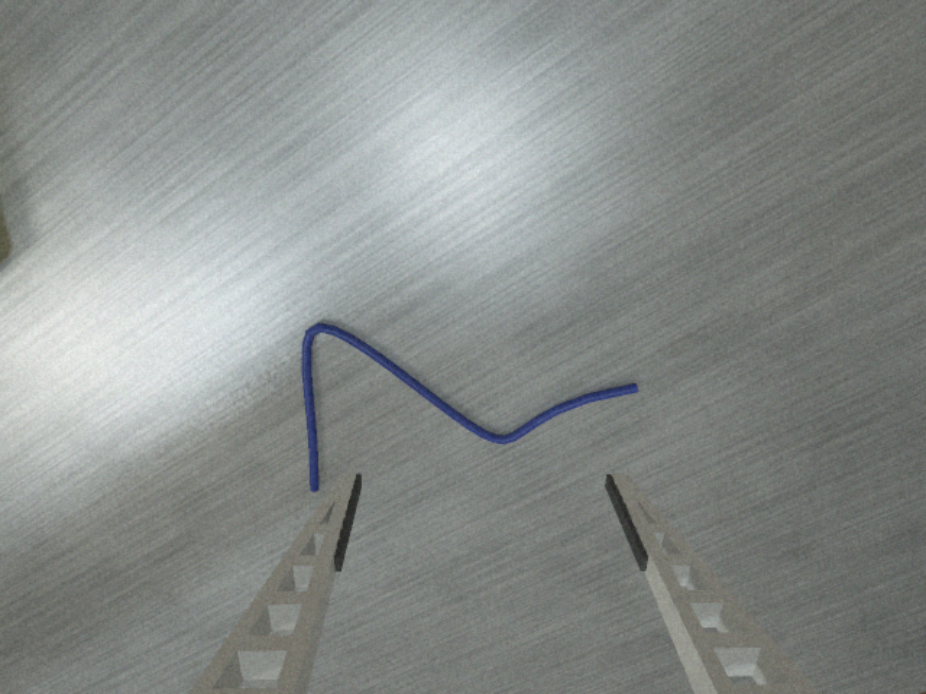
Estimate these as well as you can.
Query: What's the left-right, up-down, front-back correction to get the jaws on the surface at <829, 166>, in cm? Answer in a sentence.
Result: The fingertips need to go 10.5 cm to the right, 8.1 cm up and 4.1 cm forward.
Query: What vertical correction in the tool frame aligns the tool tip with the surface at <592, 628>, in cm? Answer in a sentence.
Result: You need 11.8 cm down.
Query: Determine if the end effector, advanced 7 cm along its pointing direction, would still be short of the surface at <413, 45>.
Result: no
Query: How far does the hand have to reach forward to get level with the surface at <592, 628>, in cm? Tell me briefly.
Result: Still 5.2 cm.
